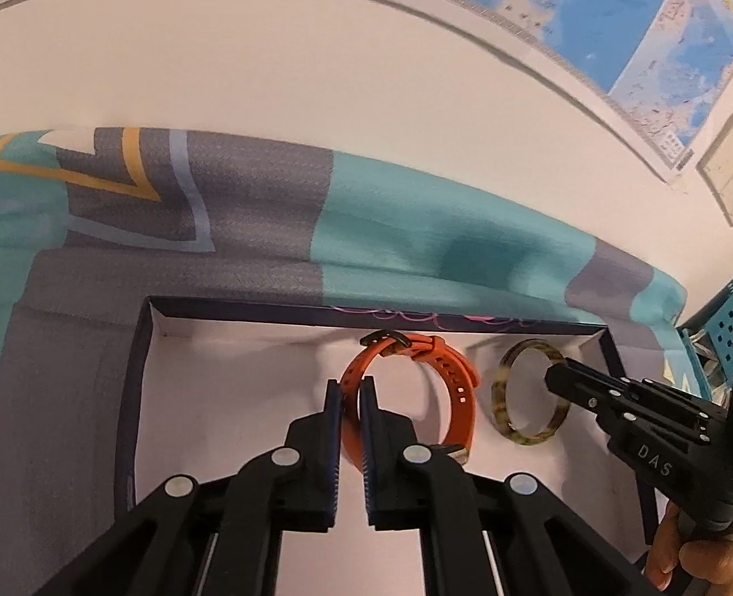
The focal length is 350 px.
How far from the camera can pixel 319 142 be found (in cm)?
18.4

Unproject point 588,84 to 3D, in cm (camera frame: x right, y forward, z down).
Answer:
(14.7, 15.8, -13.8)

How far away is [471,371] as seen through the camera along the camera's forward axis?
0.511 ft

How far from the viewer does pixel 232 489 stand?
6.0 cm

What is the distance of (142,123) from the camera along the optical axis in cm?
14.8

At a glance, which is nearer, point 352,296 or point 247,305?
point 247,305

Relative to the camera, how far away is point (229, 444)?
0.402ft

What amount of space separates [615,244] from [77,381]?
1.468 ft

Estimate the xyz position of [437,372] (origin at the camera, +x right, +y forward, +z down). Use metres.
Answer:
(0.035, 0.162, 0.036)

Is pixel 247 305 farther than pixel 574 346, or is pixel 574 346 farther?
pixel 574 346

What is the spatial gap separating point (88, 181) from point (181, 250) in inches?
3.06

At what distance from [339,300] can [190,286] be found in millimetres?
76

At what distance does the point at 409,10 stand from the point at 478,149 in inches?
4.00

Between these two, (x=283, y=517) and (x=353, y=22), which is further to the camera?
(x=353, y=22)

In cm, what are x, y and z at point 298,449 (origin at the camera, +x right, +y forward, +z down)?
(-1.7, 8.0, 3.8)

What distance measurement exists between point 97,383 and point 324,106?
0.18m

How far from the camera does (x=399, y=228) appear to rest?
0.22 meters

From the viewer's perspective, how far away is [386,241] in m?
0.23

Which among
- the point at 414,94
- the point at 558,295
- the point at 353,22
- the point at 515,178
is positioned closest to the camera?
the point at 353,22

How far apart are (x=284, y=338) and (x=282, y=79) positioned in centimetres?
13.2

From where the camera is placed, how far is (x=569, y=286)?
302mm

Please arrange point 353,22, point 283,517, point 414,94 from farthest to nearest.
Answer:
point 414,94 > point 353,22 > point 283,517

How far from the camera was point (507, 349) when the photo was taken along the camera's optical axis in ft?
0.65
